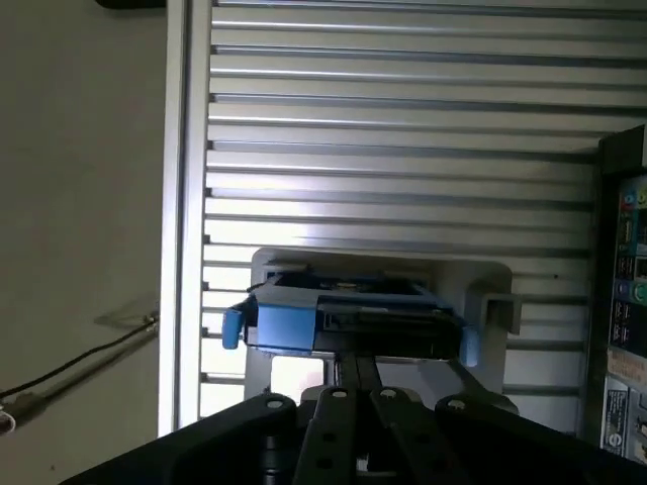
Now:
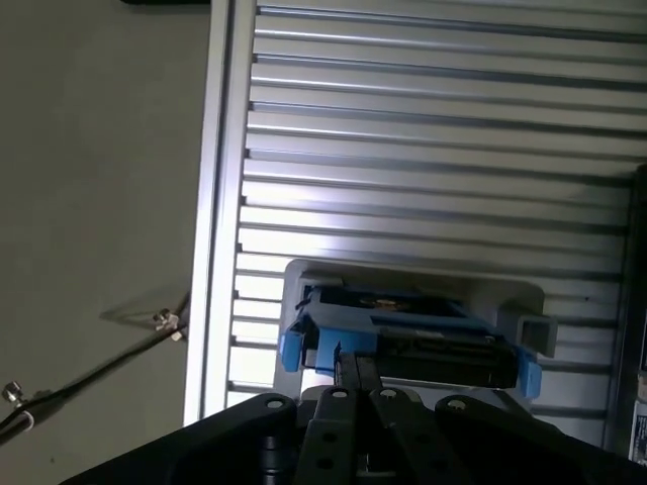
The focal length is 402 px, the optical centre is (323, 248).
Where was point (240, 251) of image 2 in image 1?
[207, 242]
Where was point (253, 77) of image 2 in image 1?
[212, 69]
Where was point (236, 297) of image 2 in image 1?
[205, 289]
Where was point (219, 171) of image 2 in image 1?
[184, 164]
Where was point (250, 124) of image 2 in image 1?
[211, 116]
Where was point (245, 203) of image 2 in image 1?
[210, 195]
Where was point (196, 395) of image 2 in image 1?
[170, 388]
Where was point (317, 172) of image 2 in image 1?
[281, 160]
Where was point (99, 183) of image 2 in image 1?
[87, 187]
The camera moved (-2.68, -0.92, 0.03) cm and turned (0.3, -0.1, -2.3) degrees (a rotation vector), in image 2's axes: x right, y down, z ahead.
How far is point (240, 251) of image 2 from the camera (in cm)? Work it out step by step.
Same point in image 1: (207, 242)
Lens distortion: small
Corrected for the turn = (207, 242) rotated by (-0.3, 0.1, 2.3) degrees = (208, 239)
Disparity in x = 208 − 240 = -32 px
Pixels from centre = 208 − 323 = -115 px
Depth = (focal length × move right − pixels from centre × move ahead) / disparity = (402 × (-2.68) − (-115) × 0.03) / (-32) = (-1077.36 − (-3.45)) / (-32) = -1073.91 / (-32) = 33.6 cm
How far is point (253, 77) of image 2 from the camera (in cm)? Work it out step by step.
Same point in image 1: (212, 69)
Lens distortion: small
Corrected for the turn = (212, 69) rotated by (-0.3, 0.1, 2.3) degrees = (220, 67)
Disparity in x = 220 − 253 = -33 px
Pixels from centre = 220 − 323 = -103 px
Depth = (focal length × move right − pixels from centre × move ahead) / disparity = (402 × (-2.68) − (-103) × 0.03) / (-33) = (-1077.36 − (-3.09)) / (-33) = -1074.27 / (-33) = 32.6 cm
